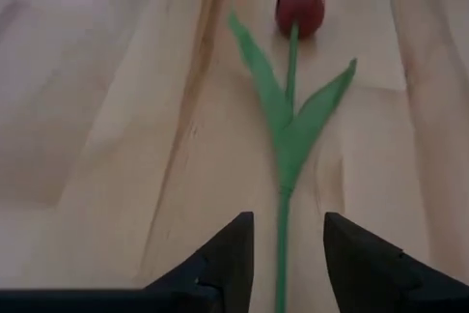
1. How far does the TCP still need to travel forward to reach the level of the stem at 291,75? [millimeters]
About 100 millimeters, forward only.
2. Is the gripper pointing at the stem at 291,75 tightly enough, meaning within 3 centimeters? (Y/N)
N
